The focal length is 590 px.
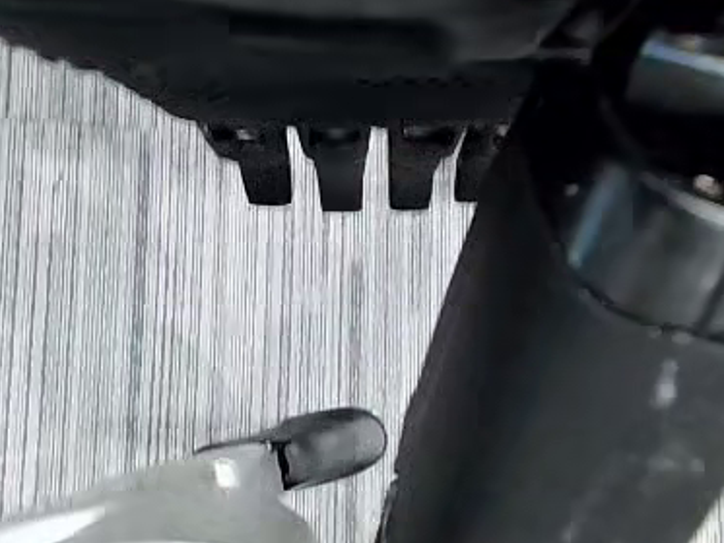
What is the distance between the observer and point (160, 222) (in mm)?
609

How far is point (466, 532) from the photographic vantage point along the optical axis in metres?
0.063

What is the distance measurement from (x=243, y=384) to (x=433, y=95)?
0.555 metres

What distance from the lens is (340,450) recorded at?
56.3 cm

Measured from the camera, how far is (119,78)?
0.068 metres

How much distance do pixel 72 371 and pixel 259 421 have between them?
186 mm

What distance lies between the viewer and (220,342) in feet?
1.962

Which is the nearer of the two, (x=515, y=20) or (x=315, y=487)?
(x=515, y=20)

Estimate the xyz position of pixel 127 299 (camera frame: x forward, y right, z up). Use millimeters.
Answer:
(594, -232, -29)

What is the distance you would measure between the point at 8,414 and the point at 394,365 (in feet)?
1.234

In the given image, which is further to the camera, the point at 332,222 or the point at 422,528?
the point at 332,222

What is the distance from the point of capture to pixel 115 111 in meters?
0.621

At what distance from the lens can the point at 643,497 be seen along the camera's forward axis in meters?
0.055

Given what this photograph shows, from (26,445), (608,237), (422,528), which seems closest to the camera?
(608,237)

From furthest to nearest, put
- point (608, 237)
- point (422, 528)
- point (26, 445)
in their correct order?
1. point (26, 445)
2. point (422, 528)
3. point (608, 237)

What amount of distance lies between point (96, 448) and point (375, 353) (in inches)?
11.31

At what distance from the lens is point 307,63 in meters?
0.062

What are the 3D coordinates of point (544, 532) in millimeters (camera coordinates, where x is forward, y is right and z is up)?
(59, 19, -27)

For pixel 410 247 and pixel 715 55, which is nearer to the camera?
pixel 715 55

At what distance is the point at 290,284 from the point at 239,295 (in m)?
0.053

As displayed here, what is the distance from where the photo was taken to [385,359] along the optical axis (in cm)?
61.6

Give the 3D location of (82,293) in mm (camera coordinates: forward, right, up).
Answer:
(590, -274, -23)

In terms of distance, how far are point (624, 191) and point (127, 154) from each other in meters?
0.638
